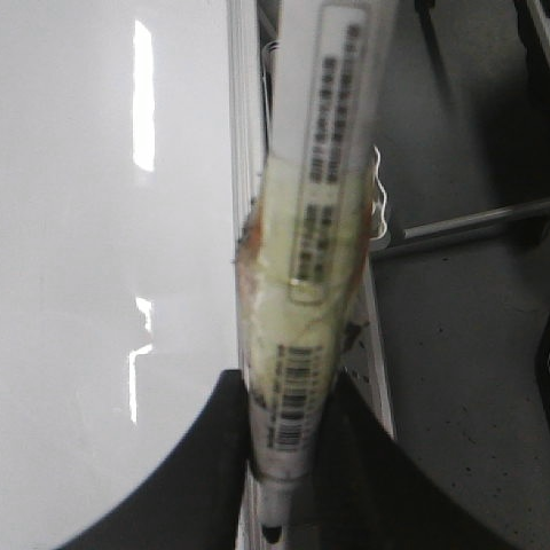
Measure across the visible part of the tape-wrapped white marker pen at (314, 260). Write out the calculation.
True size ≈ 1.9 cm
Opposite edges: (240, 247), (362, 269)
Size in pixels = √((362 − 240)² + (269 − 247)²) = 124 px
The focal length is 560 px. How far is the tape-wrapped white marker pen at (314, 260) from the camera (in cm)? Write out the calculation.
Depth = focal length × true size / size in pixels = 560 × 1.9 / 124 = 8.6 cm
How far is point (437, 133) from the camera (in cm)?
116.8
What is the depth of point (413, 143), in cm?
117.6
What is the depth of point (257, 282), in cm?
8.5
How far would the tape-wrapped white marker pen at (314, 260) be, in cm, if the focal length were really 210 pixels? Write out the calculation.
Depth = focal length × true size / size in pixels = 210 × 1.9 / 124 = 3.2 cm
